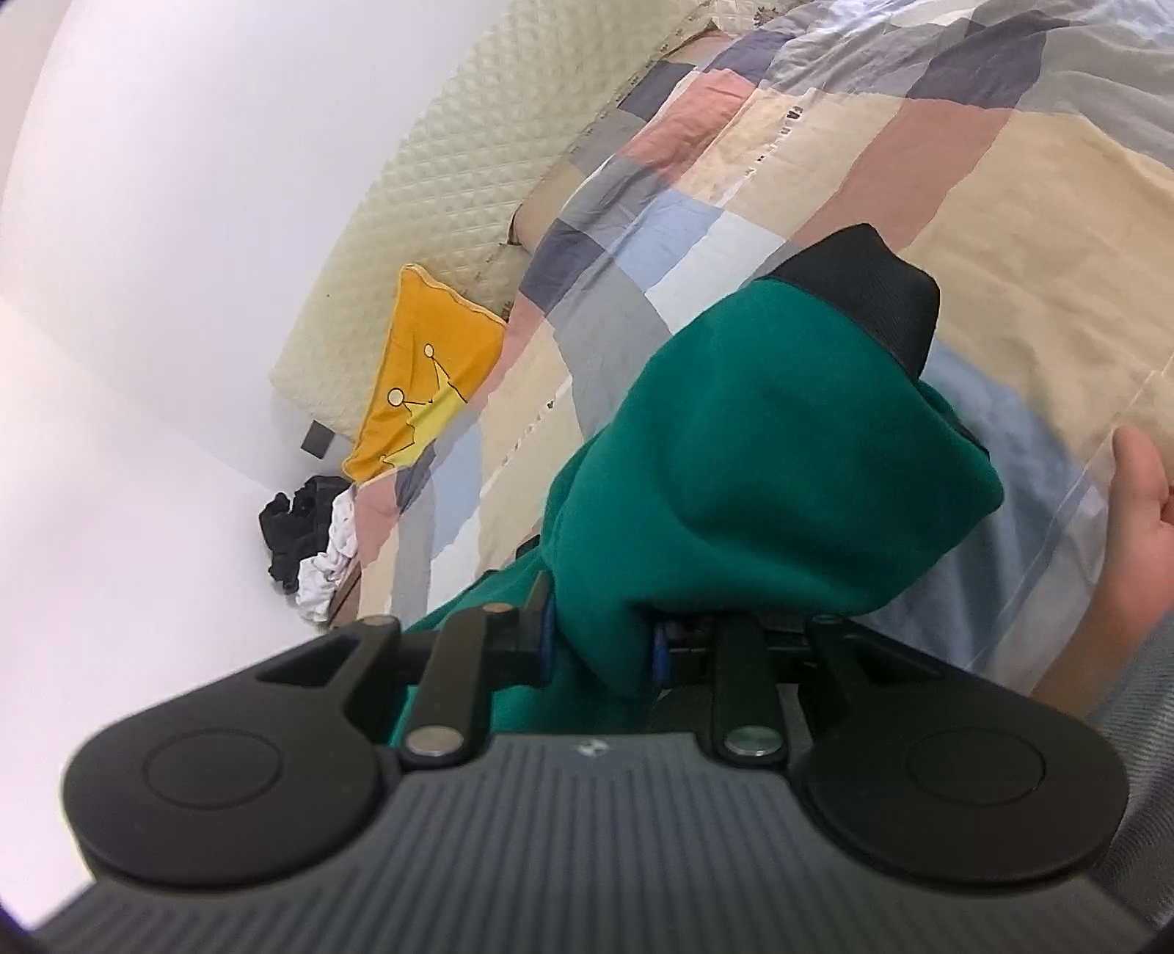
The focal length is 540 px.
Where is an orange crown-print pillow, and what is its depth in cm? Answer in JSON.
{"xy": [425, 382], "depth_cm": 124.6}
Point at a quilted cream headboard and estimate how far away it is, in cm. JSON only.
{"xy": [469, 191], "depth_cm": 117.5}
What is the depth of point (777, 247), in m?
0.529
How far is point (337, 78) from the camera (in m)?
1.010
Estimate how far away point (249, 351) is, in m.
1.407
